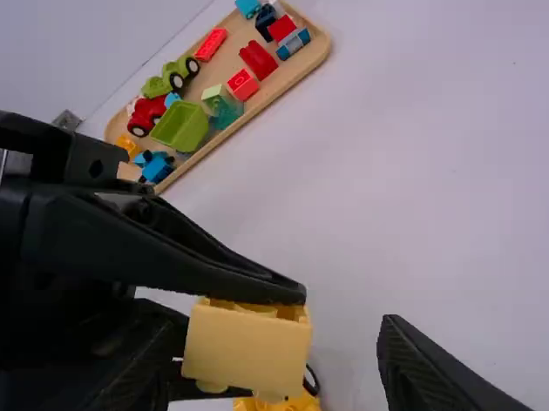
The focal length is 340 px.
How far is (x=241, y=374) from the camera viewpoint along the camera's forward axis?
9.0cm

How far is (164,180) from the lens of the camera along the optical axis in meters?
0.45

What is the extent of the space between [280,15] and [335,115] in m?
0.21

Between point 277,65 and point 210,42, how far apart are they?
0.594 feet

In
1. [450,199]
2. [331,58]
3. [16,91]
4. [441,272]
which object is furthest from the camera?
[16,91]

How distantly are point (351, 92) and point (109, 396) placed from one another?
370 mm

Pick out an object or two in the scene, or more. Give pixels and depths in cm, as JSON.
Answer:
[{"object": "wooden tray", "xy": [320, 50], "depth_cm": 43.3}, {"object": "yellow block", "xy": [247, 348], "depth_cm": 9.0}]

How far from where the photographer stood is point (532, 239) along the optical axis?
0.740 ft

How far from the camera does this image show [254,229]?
35.2 cm

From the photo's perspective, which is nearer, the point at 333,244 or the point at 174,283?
the point at 174,283

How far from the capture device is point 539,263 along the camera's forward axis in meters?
0.22

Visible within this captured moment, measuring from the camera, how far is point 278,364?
0.09 m

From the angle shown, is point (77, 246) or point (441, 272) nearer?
point (77, 246)

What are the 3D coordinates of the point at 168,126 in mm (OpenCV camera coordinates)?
(-144, -107, 465)

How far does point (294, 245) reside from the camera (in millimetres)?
318

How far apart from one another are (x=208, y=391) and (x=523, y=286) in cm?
21.6

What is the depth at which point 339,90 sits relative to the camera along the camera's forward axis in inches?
15.16

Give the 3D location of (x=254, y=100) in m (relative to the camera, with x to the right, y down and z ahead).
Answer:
(-0.026, -0.138, 0.453)
